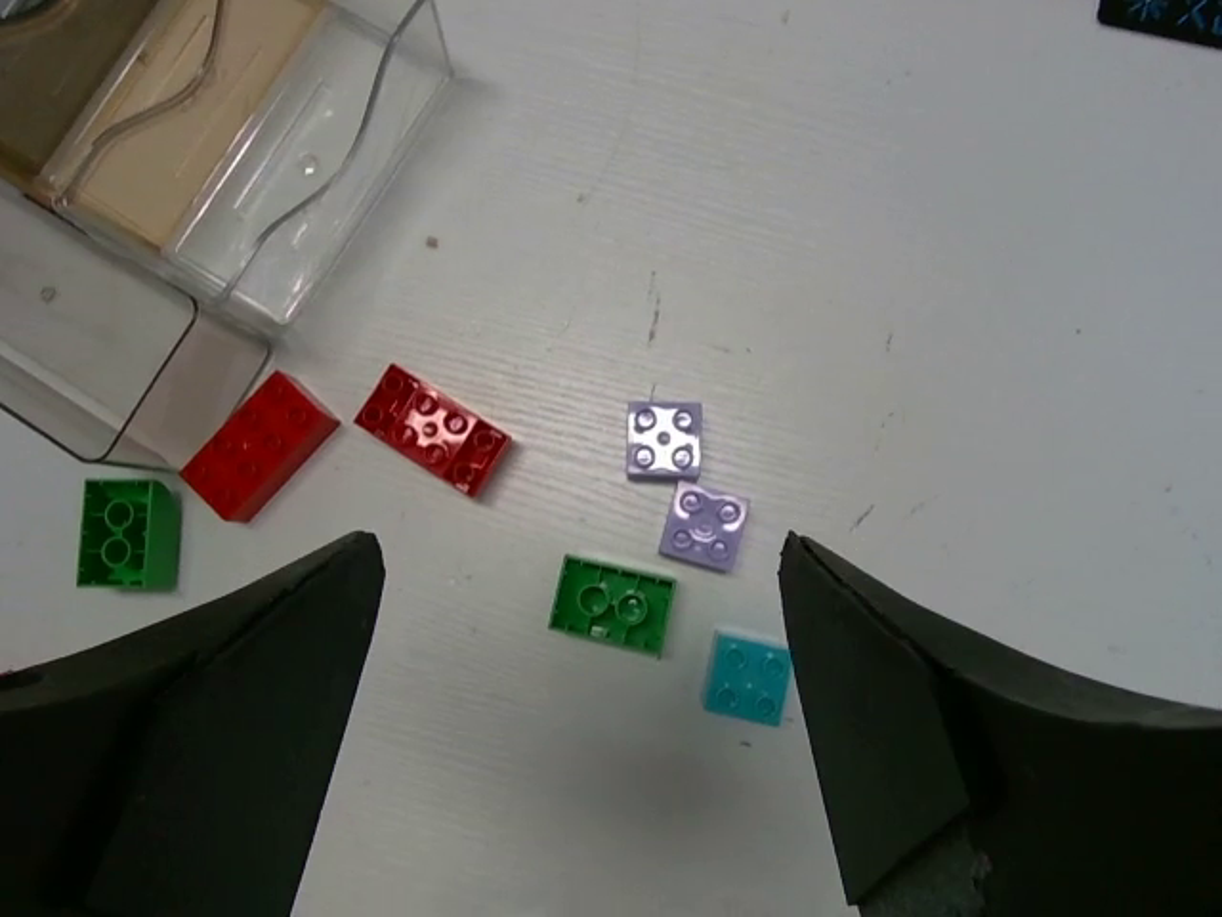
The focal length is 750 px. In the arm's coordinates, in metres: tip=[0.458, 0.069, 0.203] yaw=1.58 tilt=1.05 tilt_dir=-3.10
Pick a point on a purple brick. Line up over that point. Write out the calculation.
Purple brick: at (707, 520)
Where the gripper would land: (618, 572)
Error right in the picture: about 0.037 m
Error up in the picture: about 0.022 m
Picture right, in the arm's axes = (cos(yaw), sin(yaw)) = (cos(1.58), sin(1.58)) = (-0.009, 1.000)
Picture up, in the arm's axes = (-sin(yaw), cos(yaw)) = (-1.000, -0.009)
Move = error right * picture right + error up * picture up = 0.037 * (-0.009, 1.000) + 0.022 * (-1.000, -0.009) = (-0.022, 0.037) m
New position = tip + move = (0.458, 0.069) + (-0.022, 0.037) = (0.436, 0.106) m
Length of the move = sqrt((-0.022)^2 + 0.037^2) = 0.043 m
Already lined up (within 0.02 m)? 0.043 >= 0.02, so no
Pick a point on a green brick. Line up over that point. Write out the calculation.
Green brick: at (617, 606)
Where the gripper would land: (618, 572)
Error right in the picture: about 0.000 m
Error up in the picture: about -0.014 m
Picture right, in the arm's axes = (cos(yaw), sin(yaw)) = (cos(1.58), sin(1.58)) = (-0.009, 1.000)
Picture up, in the arm's axes = (-sin(yaw), cos(yaw)) = (-1.000, -0.009)
Move = error right * picture right + error up * picture up = 0.000 * (-0.009, 1.000) + (-0.014) * (-1.000, -0.009) = (0.014, 0.000) m
New position = tip + move = (0.458, 0.069) + (0.014, 0.000) = (0.472, 0.069) m
Length of the move = sqrt(0.014^2 + 0.000^2) = 0.014 m
Already lined up (within 0.02 m)? 0.014 < 0.02, so yes
